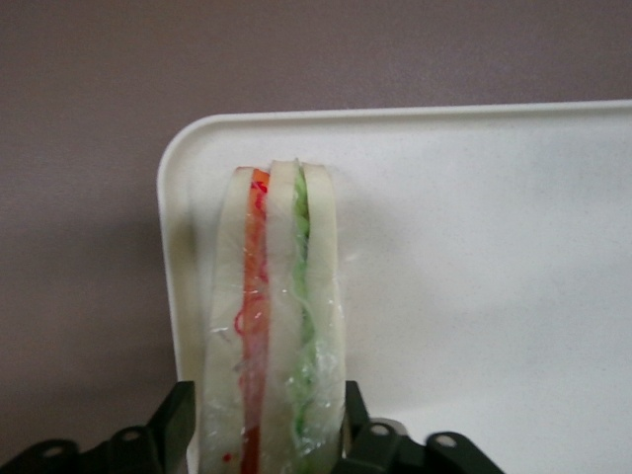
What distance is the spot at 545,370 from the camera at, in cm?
20.8 centimetres
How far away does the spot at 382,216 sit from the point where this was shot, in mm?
195 millimetres
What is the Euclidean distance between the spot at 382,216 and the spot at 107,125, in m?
0.146 metres
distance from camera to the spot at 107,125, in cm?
19.0 centimetres
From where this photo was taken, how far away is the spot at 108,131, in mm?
191 millimetres
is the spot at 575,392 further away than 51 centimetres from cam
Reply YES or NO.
NO
